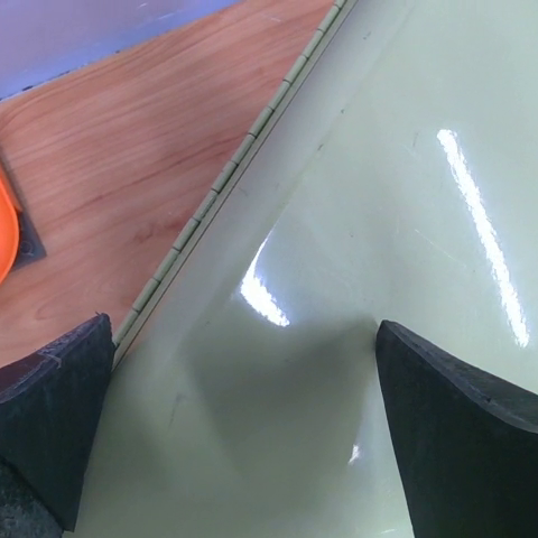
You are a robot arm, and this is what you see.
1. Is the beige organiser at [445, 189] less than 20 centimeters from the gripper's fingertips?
Yes
